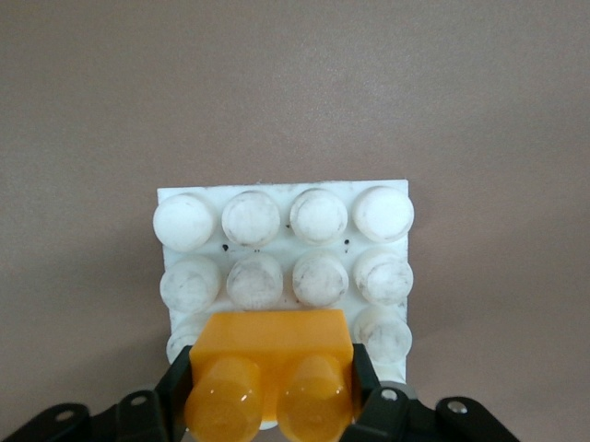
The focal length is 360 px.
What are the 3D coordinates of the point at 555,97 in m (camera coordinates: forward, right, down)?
(0.182, 0.132, -0.066)

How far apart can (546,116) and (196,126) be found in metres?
0.179

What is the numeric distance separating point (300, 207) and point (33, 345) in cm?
16.3

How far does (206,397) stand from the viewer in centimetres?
12.0

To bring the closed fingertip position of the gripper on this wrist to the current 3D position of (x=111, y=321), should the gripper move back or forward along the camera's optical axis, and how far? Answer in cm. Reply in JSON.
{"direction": "forward", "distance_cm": 2.6}

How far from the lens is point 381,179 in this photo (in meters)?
0.185

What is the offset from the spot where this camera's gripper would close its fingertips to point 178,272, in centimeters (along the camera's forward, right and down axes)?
(0.1, -4.5, -4.0)

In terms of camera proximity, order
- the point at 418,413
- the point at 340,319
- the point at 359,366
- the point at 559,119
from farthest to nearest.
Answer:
the point at 559,119 > the point at 340,319 > the point at 359,366 > the point at 418,413

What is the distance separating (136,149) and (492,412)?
246 mm

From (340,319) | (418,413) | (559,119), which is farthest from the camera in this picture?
(559,119)

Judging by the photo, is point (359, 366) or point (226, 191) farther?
point (226, 191)

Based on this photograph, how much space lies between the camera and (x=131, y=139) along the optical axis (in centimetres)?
17.7

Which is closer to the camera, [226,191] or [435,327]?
[226,191]

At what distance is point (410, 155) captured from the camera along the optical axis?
0.601 ft

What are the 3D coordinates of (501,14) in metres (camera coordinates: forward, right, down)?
(0.175, 0.100, -0.104)

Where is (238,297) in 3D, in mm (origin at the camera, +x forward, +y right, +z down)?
(166, -28, 34)

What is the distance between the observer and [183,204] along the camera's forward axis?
16.1 cm

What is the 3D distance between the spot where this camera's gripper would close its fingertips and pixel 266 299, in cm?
2.8

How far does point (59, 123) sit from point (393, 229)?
0.558 feet

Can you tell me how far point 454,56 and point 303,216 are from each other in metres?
0.111

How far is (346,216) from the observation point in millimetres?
165

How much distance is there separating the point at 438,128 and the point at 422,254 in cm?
6.6

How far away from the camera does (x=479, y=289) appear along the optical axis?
195 millimetres

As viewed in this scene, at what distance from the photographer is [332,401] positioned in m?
0.121

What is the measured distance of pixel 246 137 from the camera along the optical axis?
179 millimetres

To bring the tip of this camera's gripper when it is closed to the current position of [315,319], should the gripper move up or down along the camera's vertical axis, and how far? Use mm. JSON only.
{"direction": "up", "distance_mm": 20}
